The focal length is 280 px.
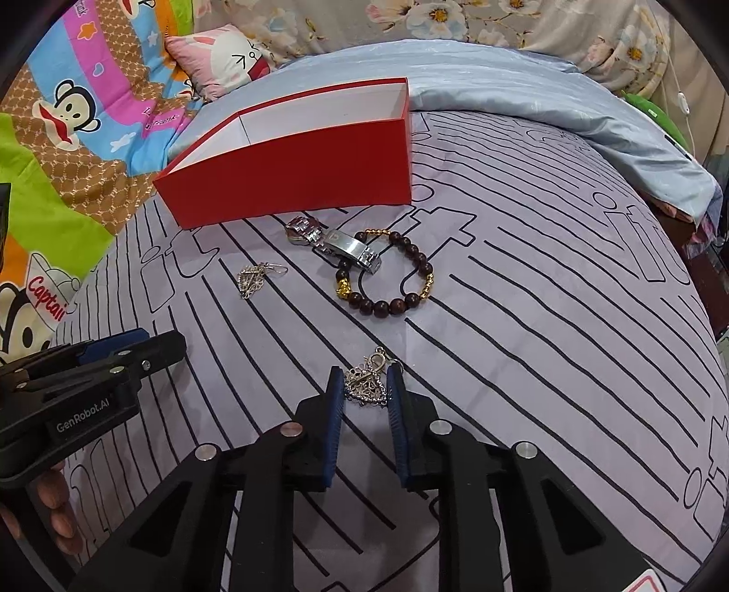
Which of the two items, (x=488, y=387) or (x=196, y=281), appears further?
(x=196, y=281)

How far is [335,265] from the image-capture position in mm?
174

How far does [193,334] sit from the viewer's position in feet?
0.531

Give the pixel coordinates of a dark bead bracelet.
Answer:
(397, 305)

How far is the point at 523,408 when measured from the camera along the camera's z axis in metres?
0.107

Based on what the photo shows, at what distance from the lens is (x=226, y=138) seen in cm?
28.1

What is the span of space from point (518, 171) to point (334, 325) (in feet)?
0.690

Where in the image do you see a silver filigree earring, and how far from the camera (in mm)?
[365, 387], 127 mm

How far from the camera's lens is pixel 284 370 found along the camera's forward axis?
13.9 cm

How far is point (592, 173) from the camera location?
0.199 meters

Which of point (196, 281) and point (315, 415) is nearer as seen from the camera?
point (315, 415)

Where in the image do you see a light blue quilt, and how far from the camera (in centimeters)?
(524,91), 29.9 centimeters

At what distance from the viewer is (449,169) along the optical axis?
0.217 metres

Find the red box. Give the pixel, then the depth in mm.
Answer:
[296, 173], 181 mm

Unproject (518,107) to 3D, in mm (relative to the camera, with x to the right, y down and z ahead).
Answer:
(214, -278, 279)

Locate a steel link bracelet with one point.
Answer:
(346, 248)

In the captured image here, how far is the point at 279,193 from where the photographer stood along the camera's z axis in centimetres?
19.9

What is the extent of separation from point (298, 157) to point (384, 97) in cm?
18.7

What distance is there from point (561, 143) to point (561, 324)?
0.276 metres

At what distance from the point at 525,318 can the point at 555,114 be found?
0.368 meters

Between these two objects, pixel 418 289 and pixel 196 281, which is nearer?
pixel 418 289

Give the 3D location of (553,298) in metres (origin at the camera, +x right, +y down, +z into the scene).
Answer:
(0.105, -0.005, 0.133)
